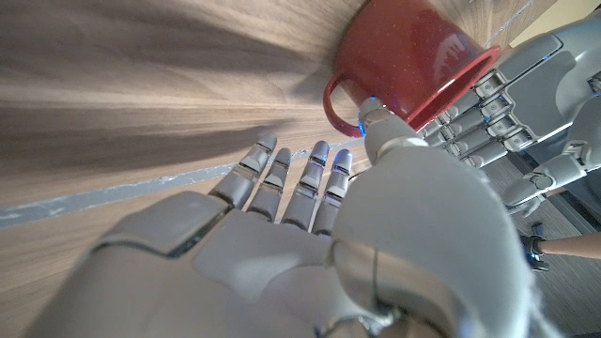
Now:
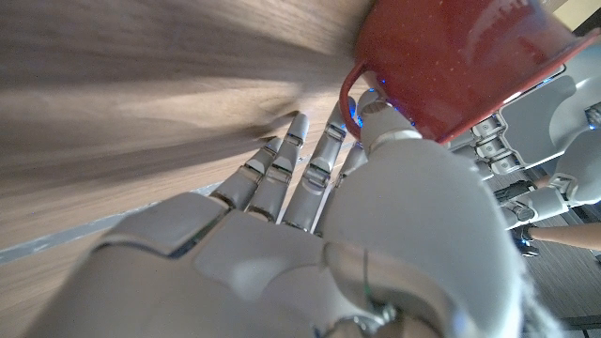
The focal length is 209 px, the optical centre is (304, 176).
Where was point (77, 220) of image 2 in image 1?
[93, 183]
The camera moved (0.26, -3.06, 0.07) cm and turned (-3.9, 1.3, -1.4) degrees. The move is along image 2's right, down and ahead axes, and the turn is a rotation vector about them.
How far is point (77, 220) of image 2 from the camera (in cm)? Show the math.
In image 1: (93, 183)
Lens distortion: small
With the camera's turn undone = (93, 183) rotated by (3.9, -1.3, 1.4) degrees = (83, 163)
Shift in y = 163 - 220 = -57 px
Pixels from centre = 163 - 176 = -13 px
Depth = (focal length * move down - pixels from centre * move ahead) / shift = (209 * (-3.06) - (-13) * 0.07) / (-57) = (-639.54 - (-0.91)) / (-57) = -638.63 / (-57) = 11.2 cm
